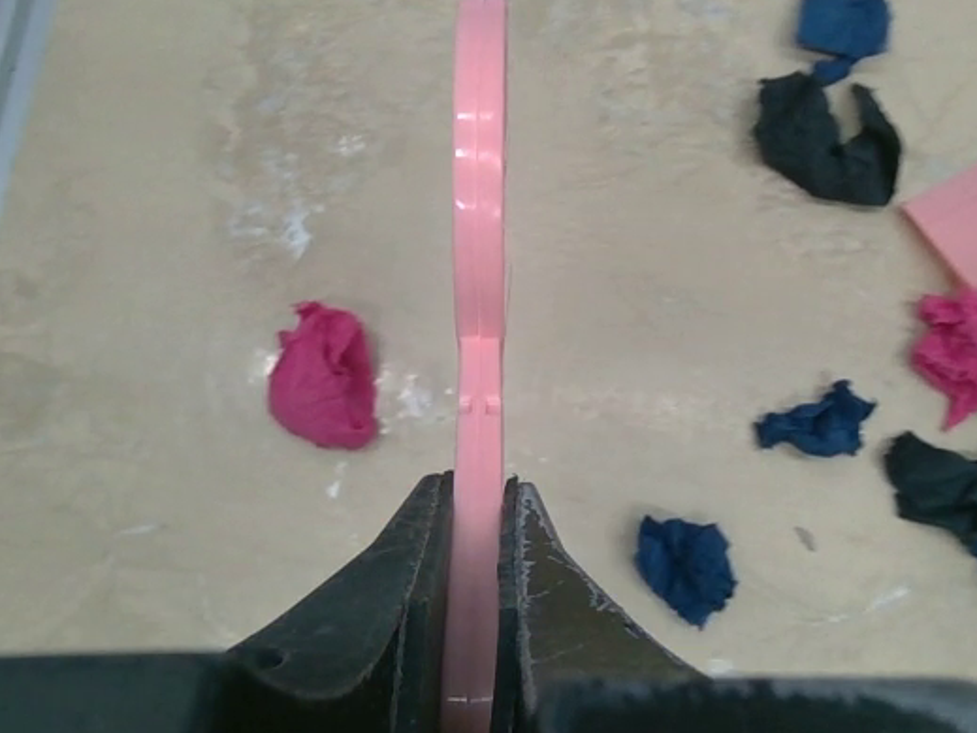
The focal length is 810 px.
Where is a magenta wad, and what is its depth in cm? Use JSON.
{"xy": [322, 377], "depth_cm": 37.0}
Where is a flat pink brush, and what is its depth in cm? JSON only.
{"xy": [480, 240], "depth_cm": 12.8}
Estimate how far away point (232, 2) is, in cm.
43.4
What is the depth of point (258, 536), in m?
0.40
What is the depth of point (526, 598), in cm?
9.0
